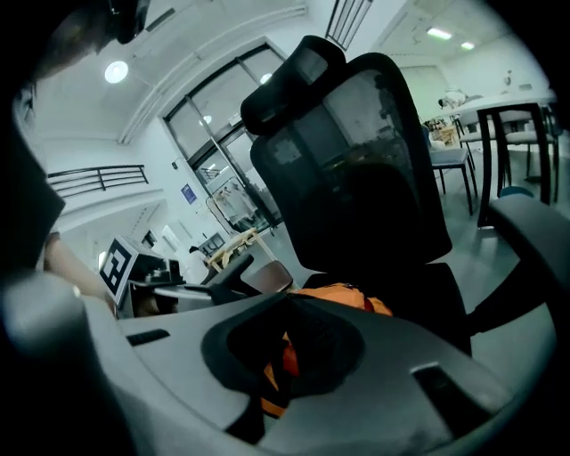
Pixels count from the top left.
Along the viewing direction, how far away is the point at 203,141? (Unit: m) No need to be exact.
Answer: Approximately 2.70 m
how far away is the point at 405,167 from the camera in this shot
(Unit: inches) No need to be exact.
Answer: Approximately 9 in
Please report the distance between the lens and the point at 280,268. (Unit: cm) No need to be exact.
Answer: Approximately 77 cm
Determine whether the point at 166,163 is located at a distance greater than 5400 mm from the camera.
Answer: No
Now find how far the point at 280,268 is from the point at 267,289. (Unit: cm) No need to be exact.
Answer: Approximately 15 cm
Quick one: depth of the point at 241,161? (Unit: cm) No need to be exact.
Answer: Approximately 287 cm
